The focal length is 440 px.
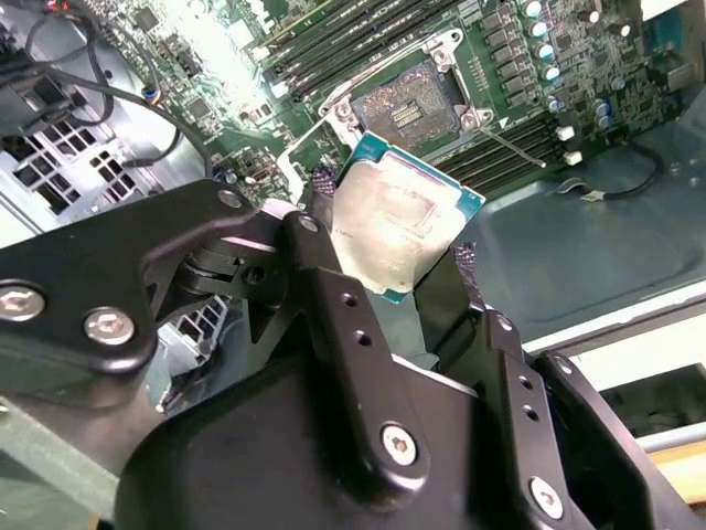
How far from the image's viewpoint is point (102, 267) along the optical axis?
69 millimetres

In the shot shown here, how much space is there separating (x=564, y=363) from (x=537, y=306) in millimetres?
132

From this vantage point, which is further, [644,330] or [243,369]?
[243,369]

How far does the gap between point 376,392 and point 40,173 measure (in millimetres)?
285

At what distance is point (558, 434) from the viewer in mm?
102

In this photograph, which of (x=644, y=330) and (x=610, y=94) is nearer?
(x=644, y=330)

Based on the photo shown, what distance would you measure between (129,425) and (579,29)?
0.31 meters

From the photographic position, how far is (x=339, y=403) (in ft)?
0.22

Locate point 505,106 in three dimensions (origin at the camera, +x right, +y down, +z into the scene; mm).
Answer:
(103, -104, 291)

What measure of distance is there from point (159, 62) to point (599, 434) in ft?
1.01

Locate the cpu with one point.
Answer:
(403, 215)

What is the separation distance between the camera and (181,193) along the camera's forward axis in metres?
0.10

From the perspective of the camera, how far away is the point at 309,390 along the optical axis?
72 millimetres

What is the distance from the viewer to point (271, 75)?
0.27m

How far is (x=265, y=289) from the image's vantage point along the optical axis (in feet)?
0.35

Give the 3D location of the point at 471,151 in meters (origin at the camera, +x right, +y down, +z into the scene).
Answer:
(0.085, -0.078, 0.307)

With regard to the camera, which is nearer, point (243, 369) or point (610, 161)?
point (610, 161)

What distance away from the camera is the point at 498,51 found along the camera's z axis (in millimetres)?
267
